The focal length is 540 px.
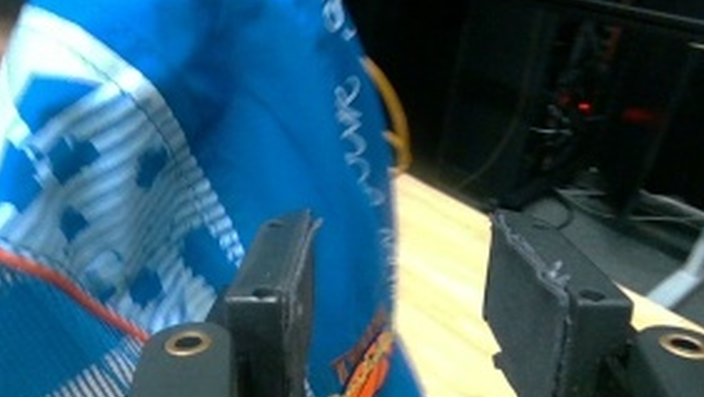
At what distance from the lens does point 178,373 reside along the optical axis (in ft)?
0.203

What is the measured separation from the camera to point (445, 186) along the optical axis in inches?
73.32

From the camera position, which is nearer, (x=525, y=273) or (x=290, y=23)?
(x=525, y=273)

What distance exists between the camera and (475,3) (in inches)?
59.81

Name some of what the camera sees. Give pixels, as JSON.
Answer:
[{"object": "sock", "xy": [171, 183]}]

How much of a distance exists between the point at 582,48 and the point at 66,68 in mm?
2172

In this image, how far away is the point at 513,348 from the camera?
9.5cm

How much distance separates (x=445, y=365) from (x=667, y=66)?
1.509m

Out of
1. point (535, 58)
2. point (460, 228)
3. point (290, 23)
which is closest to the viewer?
point (290, 23)

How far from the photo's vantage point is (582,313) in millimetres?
73

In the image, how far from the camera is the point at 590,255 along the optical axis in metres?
1.763

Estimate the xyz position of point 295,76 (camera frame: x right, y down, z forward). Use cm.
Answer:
(-1.4, -3.0, 13.5)

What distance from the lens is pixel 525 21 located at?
1.466 meters

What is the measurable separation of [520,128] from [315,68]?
1.581 m

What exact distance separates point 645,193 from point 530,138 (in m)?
0.555

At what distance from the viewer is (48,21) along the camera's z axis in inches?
4.36

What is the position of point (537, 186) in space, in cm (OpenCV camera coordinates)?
(67.8, -4.3, 198.9)

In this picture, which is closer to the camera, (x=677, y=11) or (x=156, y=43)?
(x=156, y=43)
